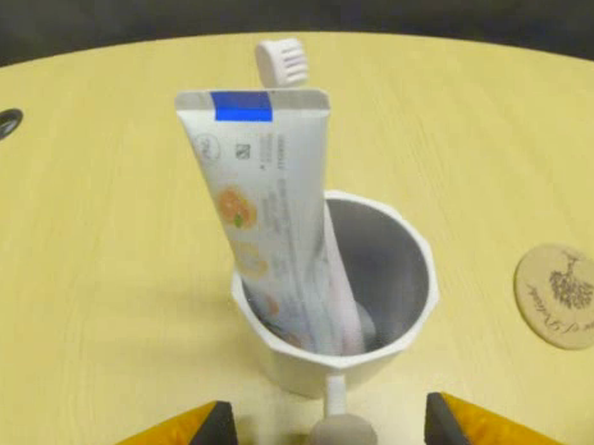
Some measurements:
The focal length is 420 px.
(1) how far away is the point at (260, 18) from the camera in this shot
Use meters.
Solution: About 0.492 m
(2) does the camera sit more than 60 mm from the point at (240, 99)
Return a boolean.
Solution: True
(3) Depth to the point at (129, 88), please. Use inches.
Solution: About 15.0 in
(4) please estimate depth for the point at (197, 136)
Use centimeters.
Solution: About 10.9 cm
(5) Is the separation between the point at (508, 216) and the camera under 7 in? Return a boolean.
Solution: False
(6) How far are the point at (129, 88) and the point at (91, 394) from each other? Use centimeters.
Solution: About 32.9 cm
